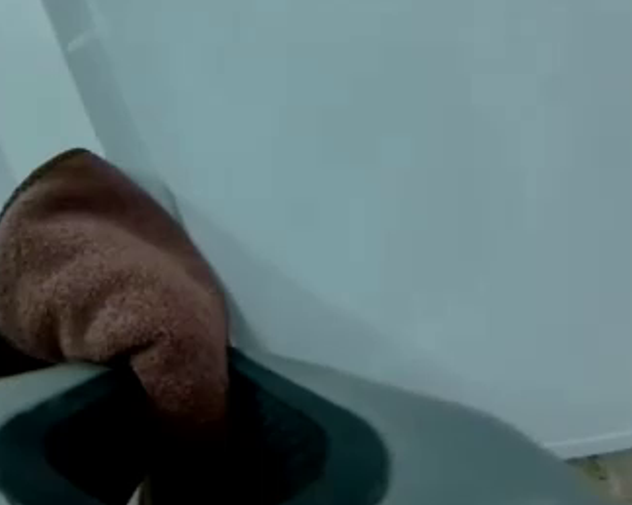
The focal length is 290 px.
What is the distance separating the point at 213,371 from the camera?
79 millimetres

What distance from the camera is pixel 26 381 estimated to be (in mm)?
49

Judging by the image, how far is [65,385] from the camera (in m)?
0.053

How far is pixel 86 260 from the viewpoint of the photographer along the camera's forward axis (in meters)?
0.062

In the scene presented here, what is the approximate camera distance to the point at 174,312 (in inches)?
2.85

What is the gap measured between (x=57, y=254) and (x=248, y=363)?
0.217ft

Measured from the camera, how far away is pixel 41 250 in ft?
0.195

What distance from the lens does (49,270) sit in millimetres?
60

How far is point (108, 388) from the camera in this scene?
6.1cm

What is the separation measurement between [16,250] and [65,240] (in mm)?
19

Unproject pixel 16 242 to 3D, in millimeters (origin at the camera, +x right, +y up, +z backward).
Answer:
(-86, -1, -57)

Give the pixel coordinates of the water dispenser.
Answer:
(389, 53)

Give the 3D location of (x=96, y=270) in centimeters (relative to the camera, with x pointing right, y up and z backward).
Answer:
(-5.6, -0.7, -6.3)
